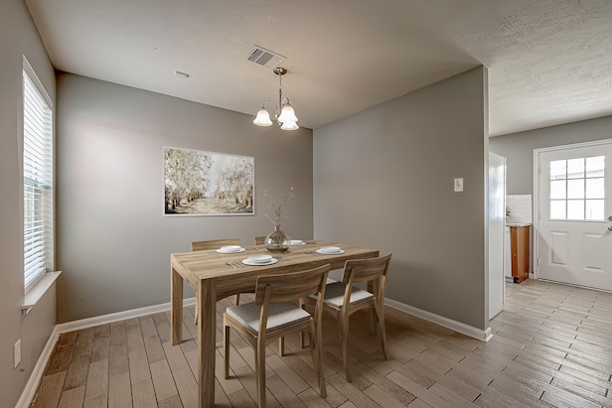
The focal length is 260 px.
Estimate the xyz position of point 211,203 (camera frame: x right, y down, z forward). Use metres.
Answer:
(-1.22, -0.01, 3.35)

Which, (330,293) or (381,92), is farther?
(381,92)

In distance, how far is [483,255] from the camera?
2421 mm

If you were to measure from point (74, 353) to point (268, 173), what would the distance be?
2.78 meters

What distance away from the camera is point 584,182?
3916 millimetres

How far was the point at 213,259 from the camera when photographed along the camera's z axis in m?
2.05

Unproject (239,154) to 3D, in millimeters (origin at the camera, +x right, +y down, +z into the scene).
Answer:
(-906, -675, 3597)

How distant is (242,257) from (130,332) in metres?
1.47

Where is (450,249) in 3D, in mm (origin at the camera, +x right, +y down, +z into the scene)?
(1455, 463, 2671)

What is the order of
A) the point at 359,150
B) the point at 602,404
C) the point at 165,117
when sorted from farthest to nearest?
the point at 359,150
the point at 165,117
the point at 602,404

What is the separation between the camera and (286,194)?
4.09 m

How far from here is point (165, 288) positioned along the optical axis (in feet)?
9.96

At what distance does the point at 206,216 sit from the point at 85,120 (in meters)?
1.53

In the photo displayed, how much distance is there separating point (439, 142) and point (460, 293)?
60.1 inches

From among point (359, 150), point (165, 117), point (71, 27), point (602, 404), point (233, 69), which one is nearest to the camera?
point (602, 404)

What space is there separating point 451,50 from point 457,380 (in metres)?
2.52

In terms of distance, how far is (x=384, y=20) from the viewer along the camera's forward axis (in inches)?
73.2

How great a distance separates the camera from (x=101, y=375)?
1.85 metres

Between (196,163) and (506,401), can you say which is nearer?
(506,401)

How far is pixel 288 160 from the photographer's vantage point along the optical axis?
411 centimetres

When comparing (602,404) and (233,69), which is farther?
(233,69)

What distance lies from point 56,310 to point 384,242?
3.48m

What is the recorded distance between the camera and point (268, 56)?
2271 millimetres
